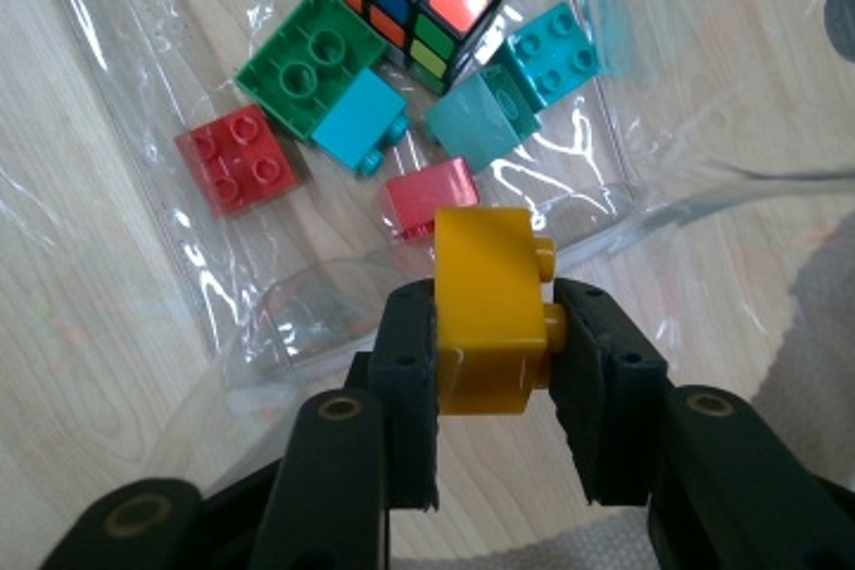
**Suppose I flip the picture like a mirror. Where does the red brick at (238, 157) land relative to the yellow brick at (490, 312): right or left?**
right

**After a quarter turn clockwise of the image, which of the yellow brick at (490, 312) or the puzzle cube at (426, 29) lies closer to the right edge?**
the puzzle cube

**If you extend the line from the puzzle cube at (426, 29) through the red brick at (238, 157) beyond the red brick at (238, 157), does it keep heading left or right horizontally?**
left

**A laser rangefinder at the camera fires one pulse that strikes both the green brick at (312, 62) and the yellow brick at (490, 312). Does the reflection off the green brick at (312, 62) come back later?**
yes

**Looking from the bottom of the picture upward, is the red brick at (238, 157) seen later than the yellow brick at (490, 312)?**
yes

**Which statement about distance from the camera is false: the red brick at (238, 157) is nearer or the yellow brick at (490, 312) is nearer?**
the red brick is nearer

